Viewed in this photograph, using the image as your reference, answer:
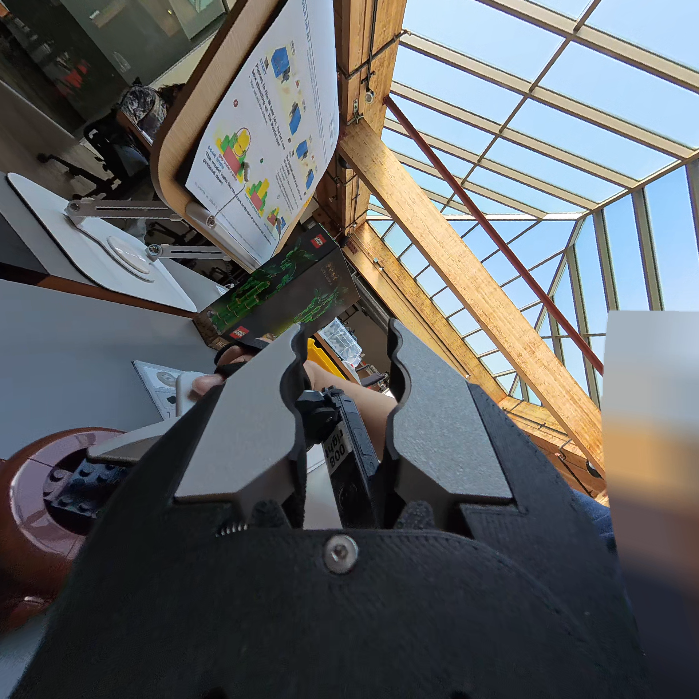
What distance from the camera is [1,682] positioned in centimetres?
10.4

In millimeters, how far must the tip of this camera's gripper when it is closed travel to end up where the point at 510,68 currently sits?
5684

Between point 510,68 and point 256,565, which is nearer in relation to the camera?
point 256,565

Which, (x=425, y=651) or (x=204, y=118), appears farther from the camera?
(x=204, y=118)

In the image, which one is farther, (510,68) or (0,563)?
(510,68)

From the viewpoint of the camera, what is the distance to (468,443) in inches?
2.90

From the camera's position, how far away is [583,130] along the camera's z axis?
4316mm

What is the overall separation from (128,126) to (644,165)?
6644 mm

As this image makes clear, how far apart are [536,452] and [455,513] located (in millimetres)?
27

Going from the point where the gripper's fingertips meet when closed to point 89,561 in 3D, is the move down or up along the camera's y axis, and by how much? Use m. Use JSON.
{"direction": "down", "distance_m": 0.053}

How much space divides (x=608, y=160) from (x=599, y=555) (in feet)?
22.364

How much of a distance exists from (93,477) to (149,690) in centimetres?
14.7

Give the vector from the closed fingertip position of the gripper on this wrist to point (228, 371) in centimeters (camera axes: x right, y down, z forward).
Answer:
(-9.0, 3.1, 6.6)

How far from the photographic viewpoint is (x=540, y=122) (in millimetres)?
4454

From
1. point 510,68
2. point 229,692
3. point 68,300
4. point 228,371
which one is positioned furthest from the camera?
point 510,68

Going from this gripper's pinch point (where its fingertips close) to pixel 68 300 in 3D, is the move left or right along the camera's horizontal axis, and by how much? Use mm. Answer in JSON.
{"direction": "left", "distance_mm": 252}

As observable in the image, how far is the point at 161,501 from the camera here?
0.062m

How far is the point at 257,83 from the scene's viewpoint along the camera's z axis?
0.306m

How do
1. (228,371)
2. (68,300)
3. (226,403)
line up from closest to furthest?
1. (226,403)
2. (228,371)
3. (68,300)

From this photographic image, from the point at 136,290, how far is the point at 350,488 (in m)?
0.369

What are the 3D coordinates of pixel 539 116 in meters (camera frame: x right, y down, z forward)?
(2.828, -3.467, 4.360)

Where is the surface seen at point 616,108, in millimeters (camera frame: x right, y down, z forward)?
(3543, -3204, 3896)

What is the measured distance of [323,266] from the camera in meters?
0.478

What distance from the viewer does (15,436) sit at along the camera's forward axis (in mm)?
158

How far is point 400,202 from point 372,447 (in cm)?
511.4

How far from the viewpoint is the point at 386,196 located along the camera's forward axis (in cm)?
466.5

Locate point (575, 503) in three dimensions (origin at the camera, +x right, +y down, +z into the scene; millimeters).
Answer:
(47, 32, 61)
